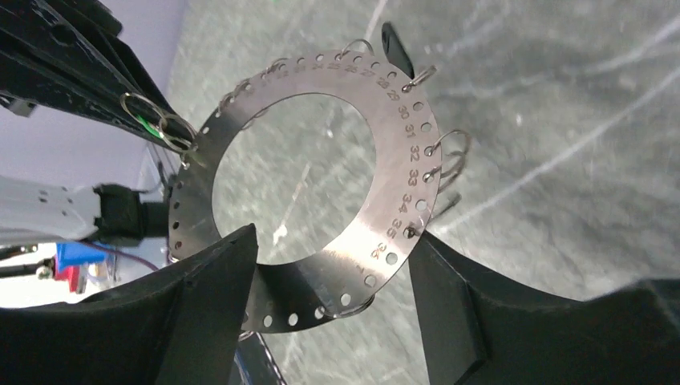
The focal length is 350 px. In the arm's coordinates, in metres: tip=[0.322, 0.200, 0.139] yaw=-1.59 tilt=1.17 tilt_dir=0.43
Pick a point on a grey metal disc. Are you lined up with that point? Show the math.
Grey metal disc: pixel (333, 280)
Going straight down, the gripper lands at: (471, 232)
Offset right in the image: about 0.011 m (measured parallel to the ground, though from here the point appears left of the landing spot)
Offset up in the image: about -0.017 m
Image right, in the arm's axes = (cos(yaw), sin(yaw)) = (cos(-1.59), sin(-1.59)) = (-0.019, -1.000)
Image up, in the arm's axes = (-sin(yaw), cos(yaw)) = (1.000, -0.019)
Move = offset right * image right + offset up * image up = 0.011 * (-0.019, -1.000) + (-0.017) * (1.000, -0.019) = (-0.017, -0.011) m
Target = tip + move = (0.322, 0.200) + (-0.017, -0.011) = (0.305, 0.189) m
Distance to move = sqrt((-0.017)^2 + (-0.011)^2) = 0.02025 m
Lined up (within 0.02 m)? 0.02025 >= 0.02, so no
